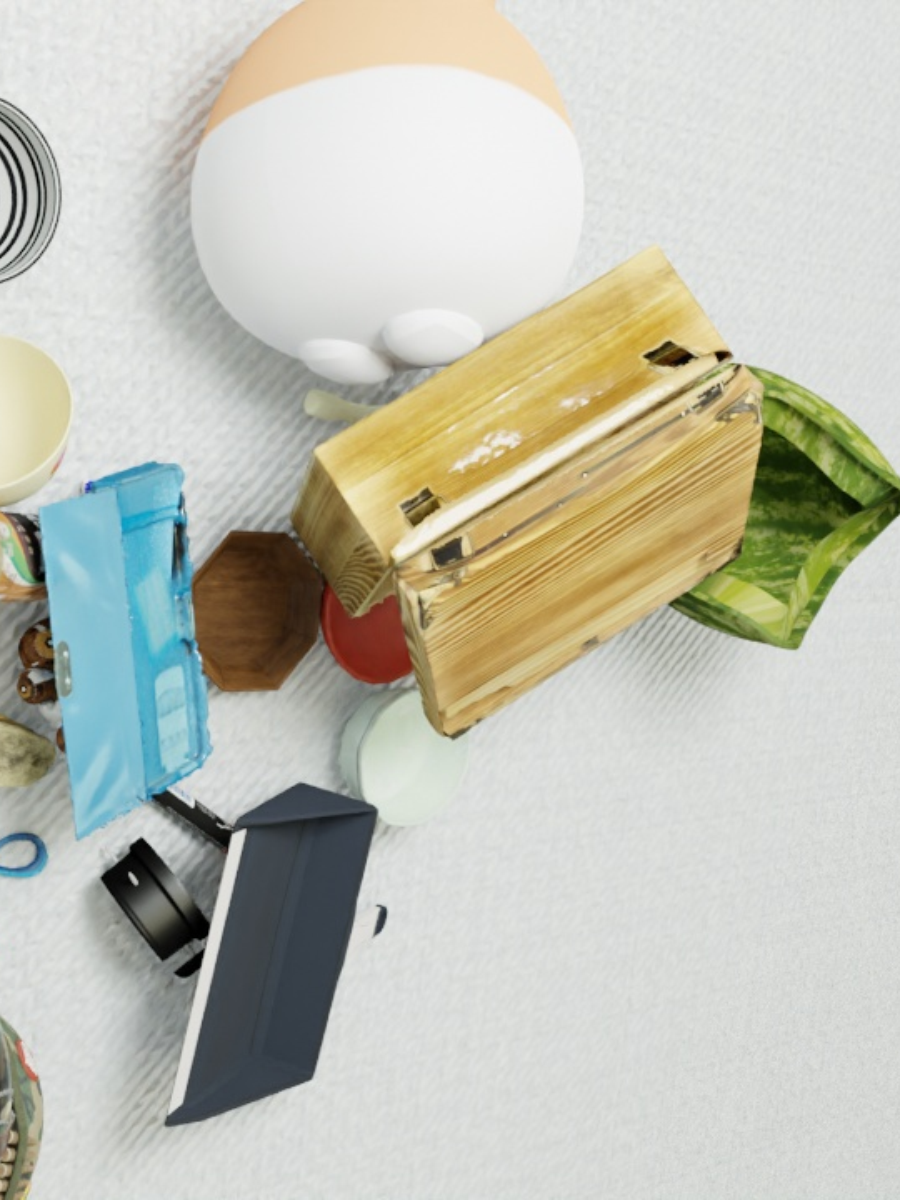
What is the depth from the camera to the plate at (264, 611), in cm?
117.8
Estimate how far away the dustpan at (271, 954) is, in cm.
120.0
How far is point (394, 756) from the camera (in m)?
1.230
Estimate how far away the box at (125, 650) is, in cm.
105.3
